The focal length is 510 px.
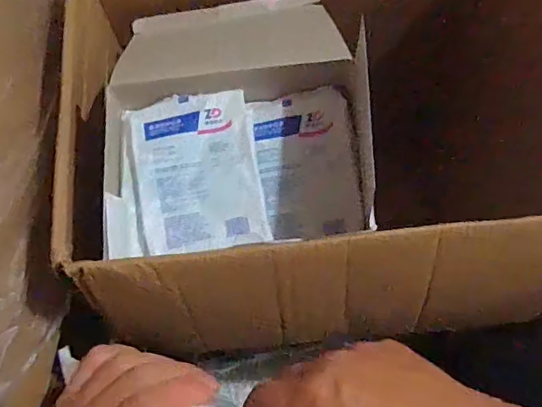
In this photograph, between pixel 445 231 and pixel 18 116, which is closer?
pixel 445 231

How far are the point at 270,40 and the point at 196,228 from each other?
1.107ft

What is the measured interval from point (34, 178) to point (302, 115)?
313mm

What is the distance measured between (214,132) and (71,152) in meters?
0.15

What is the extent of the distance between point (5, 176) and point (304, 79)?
344 millimetres

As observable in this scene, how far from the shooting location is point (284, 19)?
0.72 m

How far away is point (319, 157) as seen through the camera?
564 millimetres

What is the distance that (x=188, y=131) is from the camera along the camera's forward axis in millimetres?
547

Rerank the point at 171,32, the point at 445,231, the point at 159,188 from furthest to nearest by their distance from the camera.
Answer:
the point at 171,32
the point at 159,188
the point at 445,231

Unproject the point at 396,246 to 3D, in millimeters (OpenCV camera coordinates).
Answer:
(116, 40, 468)

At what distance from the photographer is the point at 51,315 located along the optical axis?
0.57m

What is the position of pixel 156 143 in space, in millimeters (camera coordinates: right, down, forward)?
(-122, -63, 540)

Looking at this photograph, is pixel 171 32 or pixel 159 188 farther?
pixel 171 32

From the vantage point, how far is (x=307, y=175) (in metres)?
0.56

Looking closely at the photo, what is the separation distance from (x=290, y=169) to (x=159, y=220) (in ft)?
0.50

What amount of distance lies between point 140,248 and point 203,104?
170mm

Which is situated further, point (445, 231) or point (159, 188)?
point (159, 188)

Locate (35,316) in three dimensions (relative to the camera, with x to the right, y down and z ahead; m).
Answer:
(-0.258, 0.123, 0.556)

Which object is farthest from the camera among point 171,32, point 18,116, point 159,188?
point 171,32

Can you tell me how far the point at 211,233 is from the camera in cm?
52.4

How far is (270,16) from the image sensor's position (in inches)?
28.06

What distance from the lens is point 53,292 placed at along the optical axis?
57.2cm

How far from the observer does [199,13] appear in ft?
2.29
